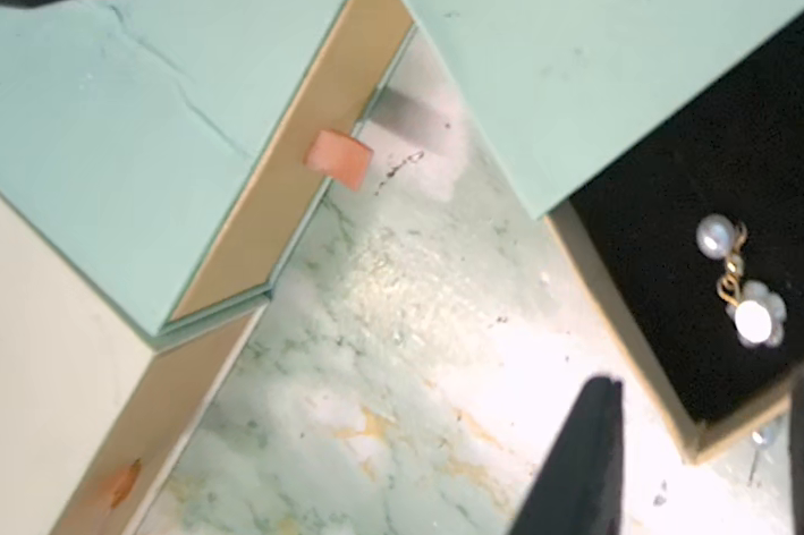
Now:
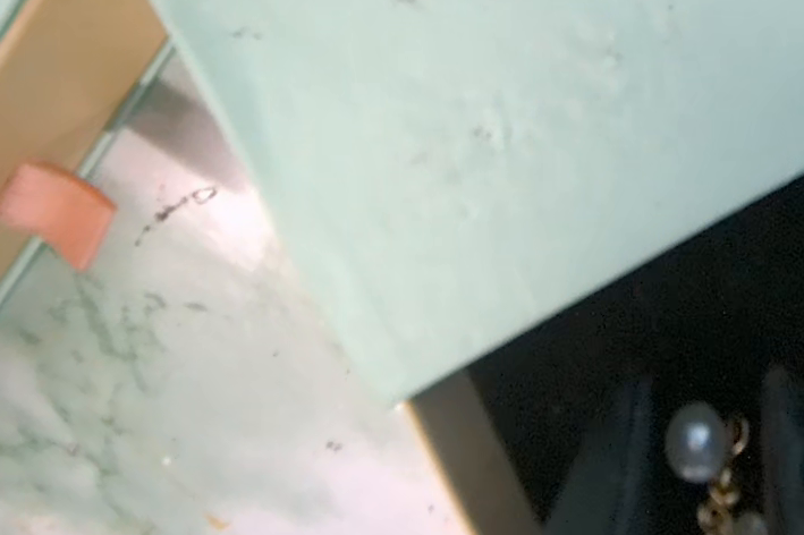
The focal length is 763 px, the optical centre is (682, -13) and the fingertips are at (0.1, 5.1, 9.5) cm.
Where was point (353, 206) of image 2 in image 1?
[511, 103]
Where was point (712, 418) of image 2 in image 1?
[725, 221]
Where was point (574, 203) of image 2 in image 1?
[631, 83]
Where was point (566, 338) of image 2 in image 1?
[631, 182]
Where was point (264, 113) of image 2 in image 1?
[464, 56]
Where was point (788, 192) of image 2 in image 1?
[749, 67]
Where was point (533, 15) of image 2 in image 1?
out of view
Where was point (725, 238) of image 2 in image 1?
[720, 103]
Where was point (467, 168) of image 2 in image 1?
[572, 71]
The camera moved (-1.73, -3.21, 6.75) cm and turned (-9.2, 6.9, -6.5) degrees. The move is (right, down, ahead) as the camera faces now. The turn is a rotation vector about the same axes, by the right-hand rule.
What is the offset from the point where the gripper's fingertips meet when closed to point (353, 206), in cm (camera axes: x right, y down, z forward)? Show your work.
In image 1: (511, 103)
Lens distortion: small
With the camera's turn undone = (511, 103) rotated by (9.2, -6.9, 6.5) degrees = (408, -44)
Shift in y = -44 - 206 = -250 px
Pixels from centre = -44 - (-13) = -31 px
Depth = (focal length * move down - pixels from centre * move ahead) / shift = (763 * (-3.21) - (-31) * 6.75) / (-250) = (-2449.23 - (-209.25)) / (-250) = -2239.98 / (-250) = 9.0 cm
Right of the camera ≈ -3.9 cm
Down from the camera ≈ 2.4 cm
Offset = (right, down, depth) - fingertips = (-3.9, 2.4, 9.0) - (0.1, 5.1, 9.5) = (-4.0, -2.7, -0.5) cm
Between the fingers? no
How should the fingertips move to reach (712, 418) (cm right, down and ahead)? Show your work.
In image 1: (725, 221)
Lens distortion: small
With the camera's turn undone = (725, 221) rotated by (9.2, -6.9, 6.5) degrees = (614, 91)
Shift in y = 91 - 418 = -327 px
Pixels from centre = 91 - (-13) = 104 px
Depth = (focal length * move down - pixels from centre * move ahead) / shift = (763 * (-3.21) - 104 * 6.75) / (-327) = (-2449.23 - 702) / (-327) = -3151.23 / (-327) = 9.6 cm
Right of the camera ≈ 0.4 cm
Down from the camera ≈ 5.1 cm
Offset = (right, down, depth) - fingertips = (0.4, 5.1, 9.6) - (0.1, 5.1, 9.5) = (0.3, 0.0, 0.1) cm
Between the fingers? yes
